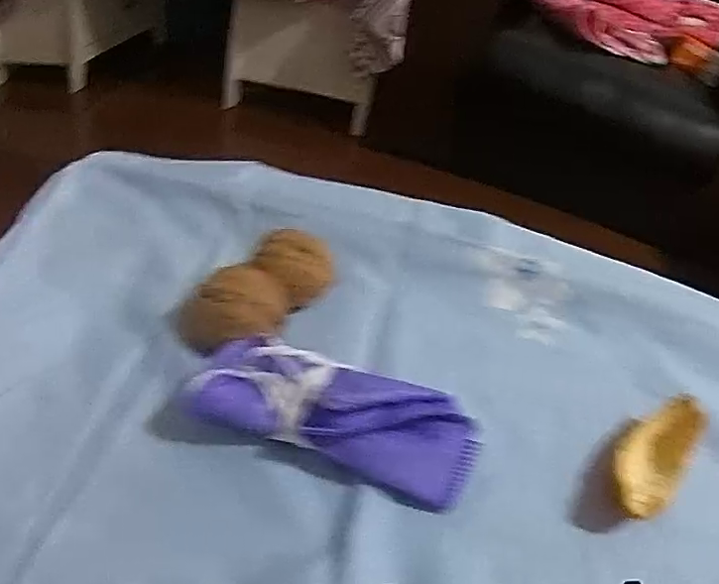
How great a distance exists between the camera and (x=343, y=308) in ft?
0.91

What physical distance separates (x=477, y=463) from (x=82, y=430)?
0.15m

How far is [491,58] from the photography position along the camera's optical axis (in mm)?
1196

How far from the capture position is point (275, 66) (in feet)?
4.81

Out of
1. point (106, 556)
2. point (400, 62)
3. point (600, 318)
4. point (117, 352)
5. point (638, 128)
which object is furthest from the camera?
point (400, 62)

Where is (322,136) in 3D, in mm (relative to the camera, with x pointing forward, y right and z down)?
(1486, -103, -386)

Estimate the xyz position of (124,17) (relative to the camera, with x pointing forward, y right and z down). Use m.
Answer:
(1.683, -0.767, -0.883)

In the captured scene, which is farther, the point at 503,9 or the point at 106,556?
the point at 503,9

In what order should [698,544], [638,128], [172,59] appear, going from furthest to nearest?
1. [172,59]
2. [638,128]
3. [698,544]

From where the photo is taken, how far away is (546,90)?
3.873 feet

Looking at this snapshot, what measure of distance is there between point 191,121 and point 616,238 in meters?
1.08

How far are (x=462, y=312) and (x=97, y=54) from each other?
1.80 m

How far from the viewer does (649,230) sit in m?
1.28

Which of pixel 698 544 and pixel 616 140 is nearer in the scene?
pixel 698 544

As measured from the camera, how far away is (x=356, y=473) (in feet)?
0.70

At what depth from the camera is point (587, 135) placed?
120.3 centimetres

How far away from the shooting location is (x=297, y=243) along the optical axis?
0.26m

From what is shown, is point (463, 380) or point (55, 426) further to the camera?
point (463, 380)

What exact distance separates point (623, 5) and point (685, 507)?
1418mm

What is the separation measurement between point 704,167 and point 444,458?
1.20 metres

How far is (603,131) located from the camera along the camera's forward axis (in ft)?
3.87

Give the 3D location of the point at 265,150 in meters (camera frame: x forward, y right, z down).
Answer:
(1.416, -0.231, -0.338)

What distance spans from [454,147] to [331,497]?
4.056 ft
